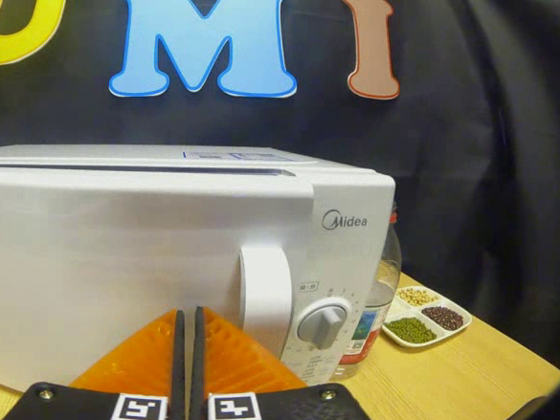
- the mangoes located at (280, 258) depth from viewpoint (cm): Not in the image
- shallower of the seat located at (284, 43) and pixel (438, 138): Not visible
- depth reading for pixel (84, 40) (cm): 38.8
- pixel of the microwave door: (33, 272)
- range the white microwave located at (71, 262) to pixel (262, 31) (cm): 53.5
